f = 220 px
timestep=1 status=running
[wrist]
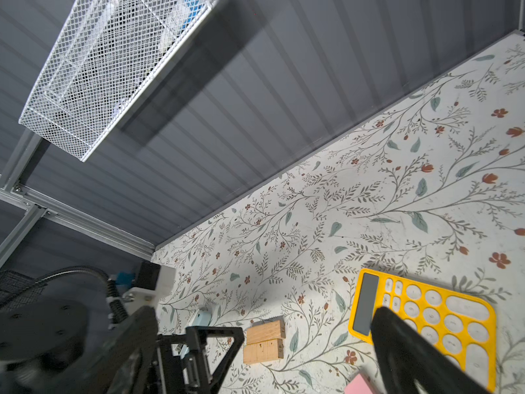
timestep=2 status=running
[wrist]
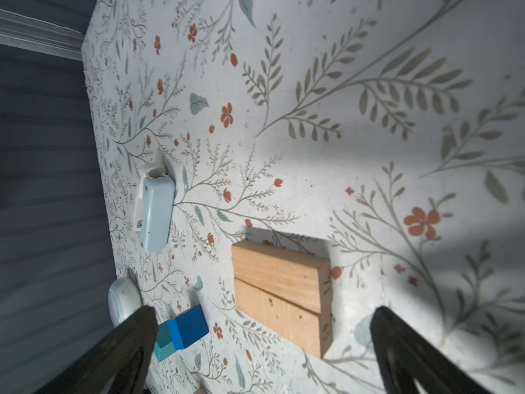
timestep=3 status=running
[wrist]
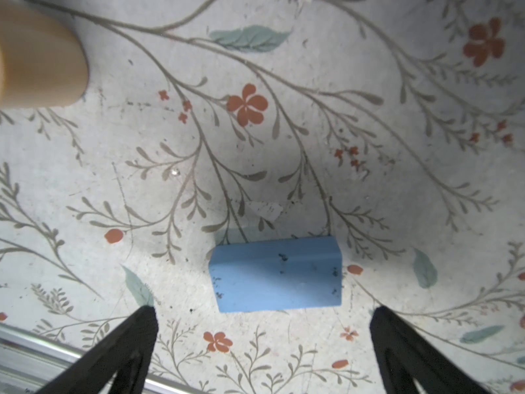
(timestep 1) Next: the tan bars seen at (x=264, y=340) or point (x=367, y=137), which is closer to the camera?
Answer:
tan bars seen at (x=264, y=340)
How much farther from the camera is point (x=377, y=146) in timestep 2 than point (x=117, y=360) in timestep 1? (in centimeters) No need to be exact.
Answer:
3
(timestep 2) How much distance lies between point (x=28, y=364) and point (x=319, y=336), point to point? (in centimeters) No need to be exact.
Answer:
75
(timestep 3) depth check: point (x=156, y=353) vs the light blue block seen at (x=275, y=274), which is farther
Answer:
point (x=156, y=353)
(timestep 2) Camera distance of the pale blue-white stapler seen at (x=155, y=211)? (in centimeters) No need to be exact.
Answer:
25
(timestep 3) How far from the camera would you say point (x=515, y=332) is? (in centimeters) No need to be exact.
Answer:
13
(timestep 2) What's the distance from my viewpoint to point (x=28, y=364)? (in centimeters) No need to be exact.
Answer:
52
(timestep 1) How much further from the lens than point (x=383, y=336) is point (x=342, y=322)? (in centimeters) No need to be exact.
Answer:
24
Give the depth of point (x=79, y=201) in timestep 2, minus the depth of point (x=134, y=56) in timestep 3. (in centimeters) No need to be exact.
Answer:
48
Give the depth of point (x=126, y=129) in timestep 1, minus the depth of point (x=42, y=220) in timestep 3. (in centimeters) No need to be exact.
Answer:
42
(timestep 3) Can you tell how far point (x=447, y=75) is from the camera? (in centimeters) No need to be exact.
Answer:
8
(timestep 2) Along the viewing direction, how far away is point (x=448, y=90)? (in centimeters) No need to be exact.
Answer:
8
